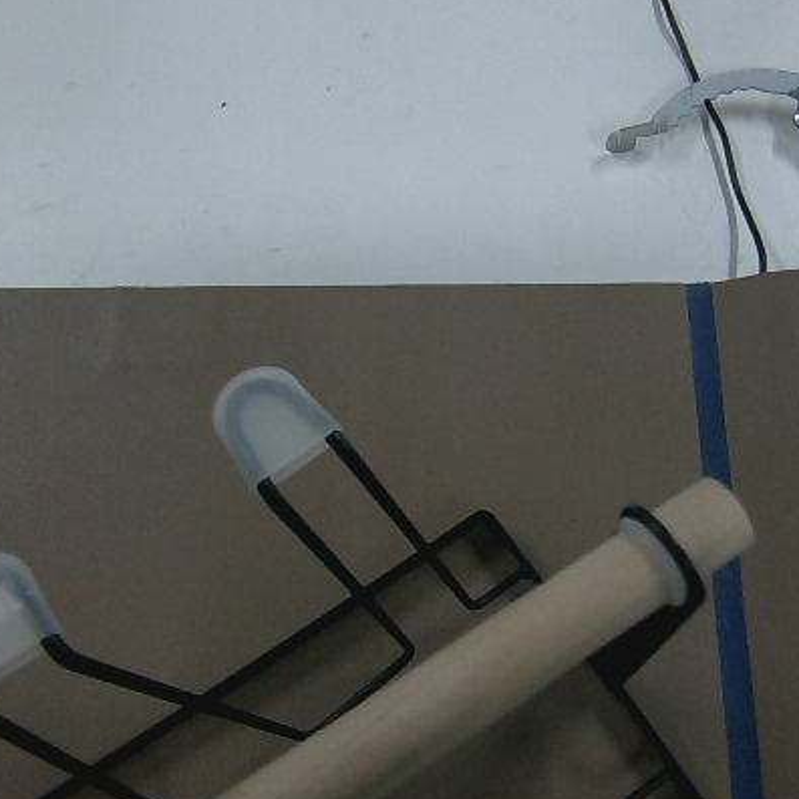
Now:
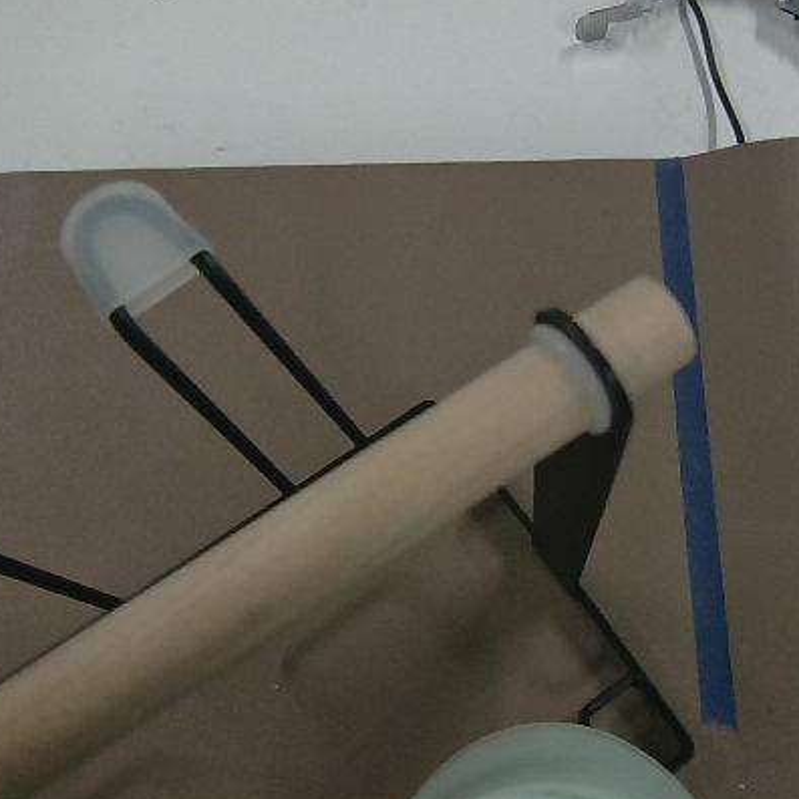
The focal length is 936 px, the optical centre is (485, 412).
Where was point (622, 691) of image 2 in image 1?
[661, 785]
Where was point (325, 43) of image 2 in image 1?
[373, 151]
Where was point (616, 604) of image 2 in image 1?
[654, 701]
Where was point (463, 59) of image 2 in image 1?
[502, 168]
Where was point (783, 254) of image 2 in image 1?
out of view
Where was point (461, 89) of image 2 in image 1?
[500, 196]
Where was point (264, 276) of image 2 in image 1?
[331, 388]
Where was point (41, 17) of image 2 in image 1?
[109, 123]
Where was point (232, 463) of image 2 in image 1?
[301, 563]
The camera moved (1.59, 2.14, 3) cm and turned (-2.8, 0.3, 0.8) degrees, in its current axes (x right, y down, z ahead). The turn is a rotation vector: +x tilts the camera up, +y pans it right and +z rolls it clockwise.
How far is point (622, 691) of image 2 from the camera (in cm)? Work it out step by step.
In image 1: (661, 785)
Lens distortion: small
With the camera's turn undone = (661, 785) rotated by (2.8, -0.3, -0.8) degrees = (658, 730)
Parallax in y = 730 - 691 = 39 px
Pixels from centre = 730 - 412 = 318 px
Depth = (focal length * move down - pixels from centre * move ahead) / parallax = (936 * 2.14 - 318 * 3) / 39 = (2003.04 - 954) / 39 = 1049.04 / 39 = 26.9 cm
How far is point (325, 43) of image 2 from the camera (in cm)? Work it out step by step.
In image 1: (373, 151)
Lens distortion: small
With the camera's turn undone = (373, 151) rotated by (2.8, -0.3, -0.8) degrees = (362, 102)
Parallax in y = 102 - 43 = 59 px
Pixels from centre = 102 - 412 = -310 px
Depth = (focal length * move down - pixels from centre * move ahead) / parallax = (936 * 2.14 - (-310) * 3) / 59 = (2003.04 - (-930)) / 59 = 2933.04 / 59 = 49.7 cm
